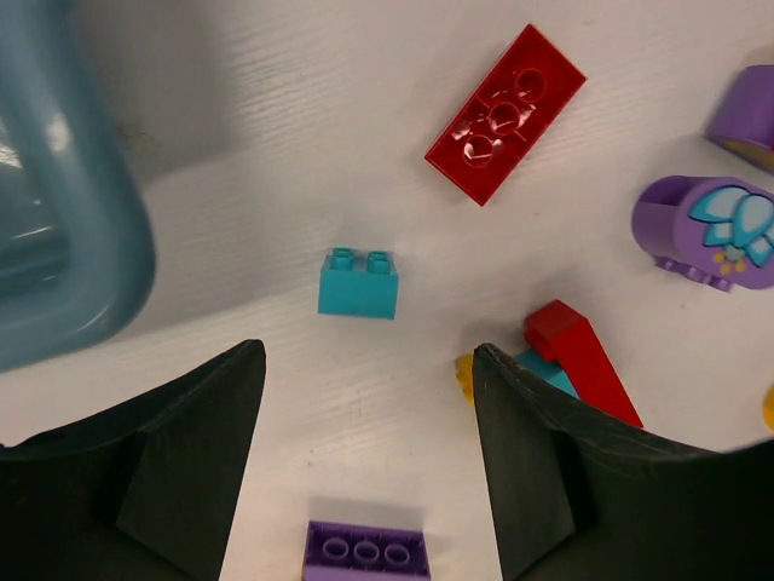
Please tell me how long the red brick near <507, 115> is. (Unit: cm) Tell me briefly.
Maybe 6.4 cm.
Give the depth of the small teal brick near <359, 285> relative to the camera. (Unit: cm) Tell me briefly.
18.9 cm or so.
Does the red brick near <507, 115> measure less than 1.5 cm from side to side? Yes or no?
no
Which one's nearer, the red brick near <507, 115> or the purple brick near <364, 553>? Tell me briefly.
The red brick, by the look of it.
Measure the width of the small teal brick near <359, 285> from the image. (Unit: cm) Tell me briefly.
3.1 cm wide.
